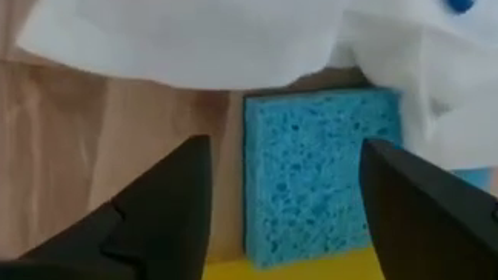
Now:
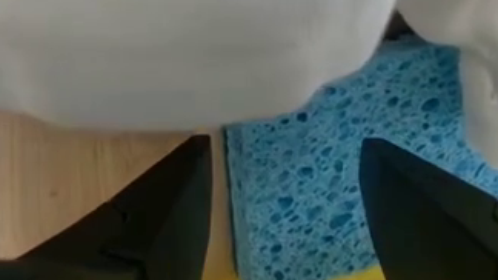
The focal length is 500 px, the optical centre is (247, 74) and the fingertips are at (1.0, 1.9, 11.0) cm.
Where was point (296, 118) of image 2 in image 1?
[291, 128]
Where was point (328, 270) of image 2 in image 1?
[309, 247]
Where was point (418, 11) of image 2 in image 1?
[369, 65]
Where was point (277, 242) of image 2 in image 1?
[275, 217]
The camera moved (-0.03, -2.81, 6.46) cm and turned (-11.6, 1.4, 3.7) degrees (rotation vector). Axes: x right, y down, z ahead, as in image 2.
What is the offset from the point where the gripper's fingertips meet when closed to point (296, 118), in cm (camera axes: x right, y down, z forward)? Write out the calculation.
Match in image 1: (291, 128)
Lens distortion: small
With the camera's turn undone = (291, 128) rotated by (11.6, -1.4, -3.7) degrees = (279, 24)
Parallax in y = 24 − 118 = -94 px
Pixels from centre = 24 − 74 = -50 px
Depth = (focal length × move down − pixels from centre × move ahead) ÷ parallax = (500 × (-2.81) − (-50) × 6.46) ÷ (-94) = (-1405 − (-323)) ÷ (-94) = -1082 ÷ (-94) = 11.5 cm
Right of the camera = (x − centre x) × depth ÷ focal length = (296 − 247) × 11.5 ÷ 500 = 1.1 cm
Down from the camera = (y − centre y) × depth ÷ focal length = (118 − 74) × 11.5 ÷ 500 = 1.0 cm
Offset = (right, down, depth) − fingertips = (1.1, 1.0, 11.5) − (1.0, 1.9, 11.0) = (0.1, -0.9, 0.5) cm
If I closed now, would that point be between the fingertips? maybe
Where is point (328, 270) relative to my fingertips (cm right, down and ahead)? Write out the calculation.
Match in image 1: (309, 247)
Lens distortion: small
With the camera's turn undone = (309, 247) rotated by (11.6, -1.4, -3.7) degrees = (301, 136)
Parallax in y = 136 − 270 = -134 px
Pixels from centre = 136 − 74 = 62 px
Depth = (focal length × move down − pixels from centre × move ahead) ÷ parallax = (500 × (-2.81) − 62 × 6.46) ÷ (-134) = (-1405 − 400.52) ÷ (-134) = -1805.52 ÷ (-134) = 13.5 cm
Right of the camera = (x − centre x) × depth ÷ focal length = (328 − 247) × 13.5 ÷ 500 = 2.2 cm
Down from the camera = (y − centre y) × depth ÷ focal length = (270 − 74) × 13.5 ÷ 500 = 5.3 cm
Offset = (right, down, depth) − fingertips = (2.2, 5.3, 13.5) − (1.0, 1.9, 11.0) = (1.2, 3.4, 2.5) cm
If I closed now, would that point be between the fingertips? no
